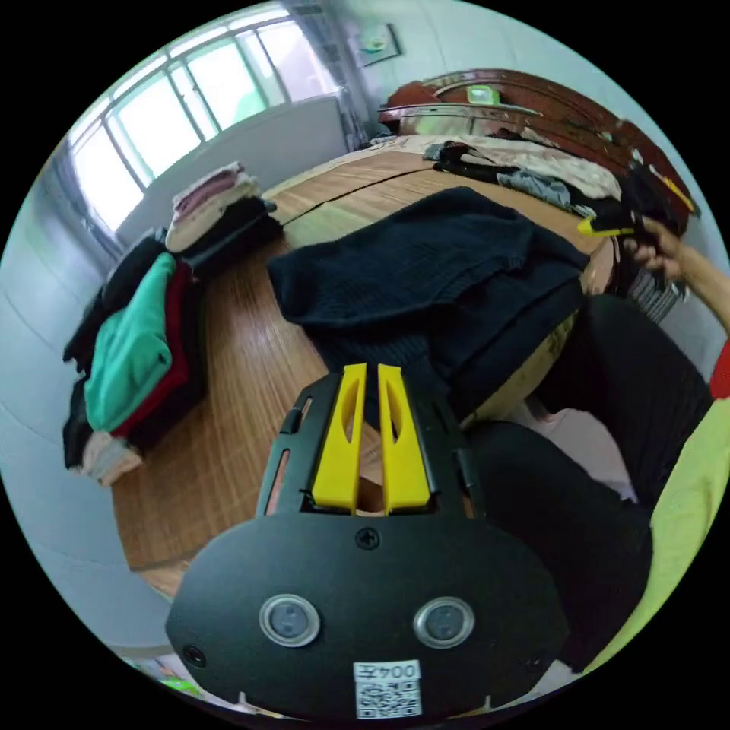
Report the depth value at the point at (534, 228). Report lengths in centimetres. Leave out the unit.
32.9

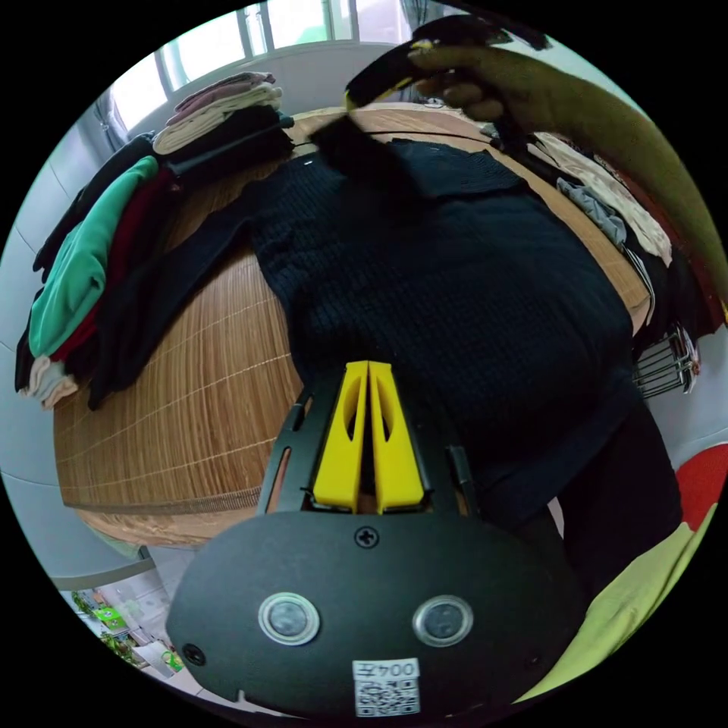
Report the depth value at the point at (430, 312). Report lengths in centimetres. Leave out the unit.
21.5

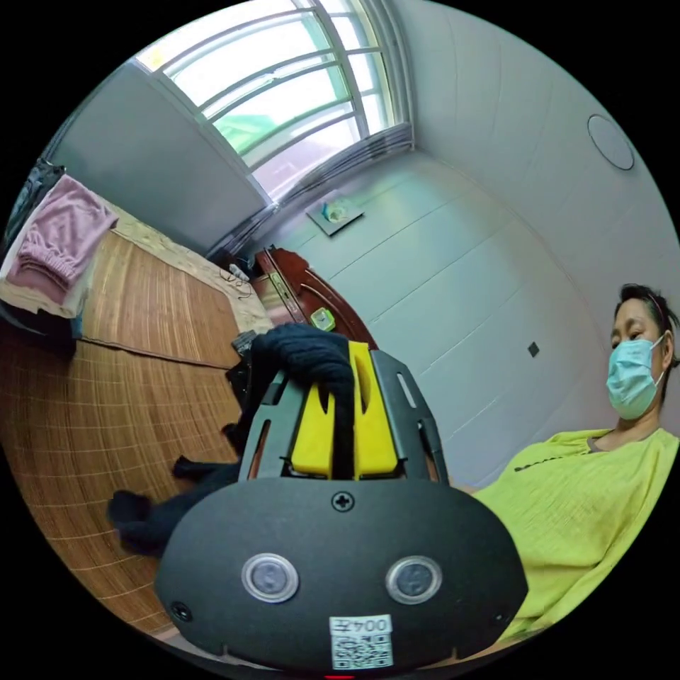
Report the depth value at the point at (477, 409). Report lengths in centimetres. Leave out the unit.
152.3

